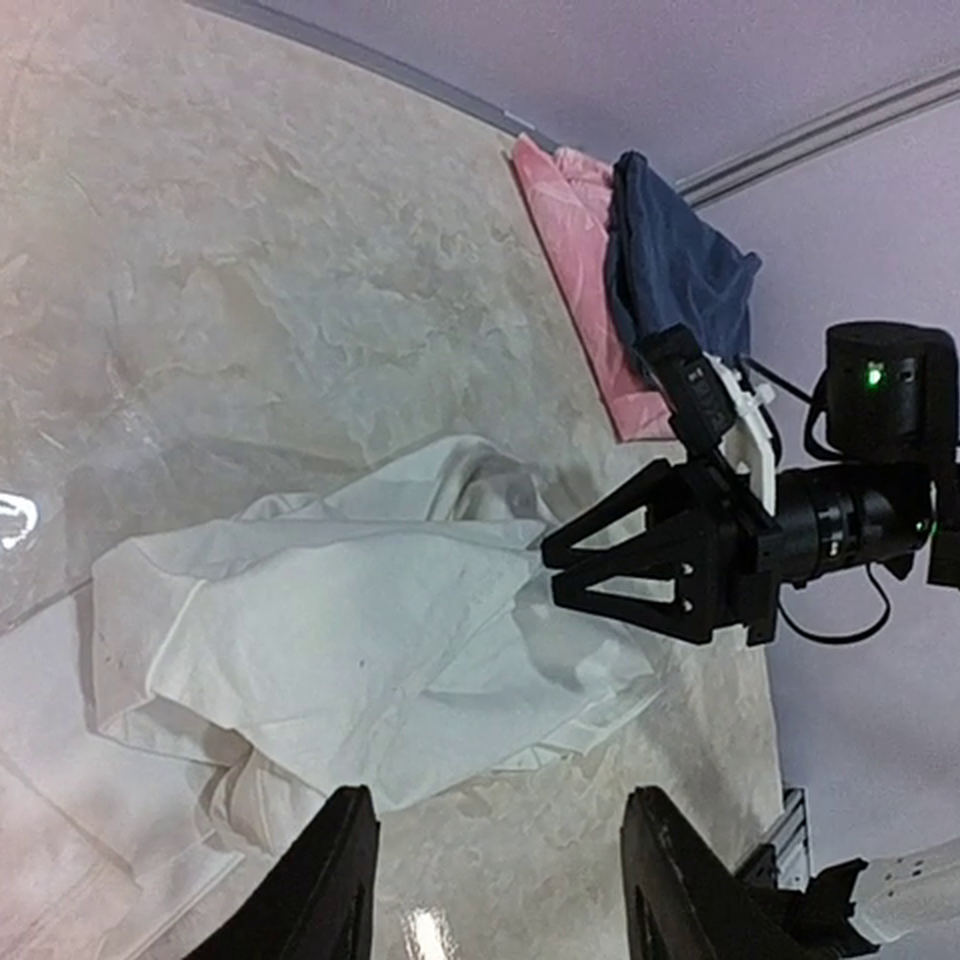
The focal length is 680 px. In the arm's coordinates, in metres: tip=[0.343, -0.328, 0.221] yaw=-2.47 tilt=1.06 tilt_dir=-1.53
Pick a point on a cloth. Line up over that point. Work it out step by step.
Cloth: at (269, 659)
Going straight down, the gripper lands at: (118, 727)
Offset right in the image ≈ 0.030 m
Offset up in the image ≈ 0.031 m
Image right, in the arm's axes = (cos(yaw), sin(yaw)) = (cos(-2.47), sin(-2.47)) = (-0.783, -0.622)
Image up, in the arm's axes = (-sin(yaw), cos(yaw)) = (0.622, -0.783)
Move = offset right · image right + offset up · image up = 0.030 · (-0.783, -0.622) + 0.031 · (0.622, -0.783) = (-0.004, -0.043) m
New position = tip + move = (0.343, -0.328) + (-0.004, -0.043) = (0.339, -0.371) m
Distance to move = √((-0.004)² + (-0.043)²) = 0.043 m
Already lined up (within 0.02 m)? 0.043 ≥ 0.02, so no
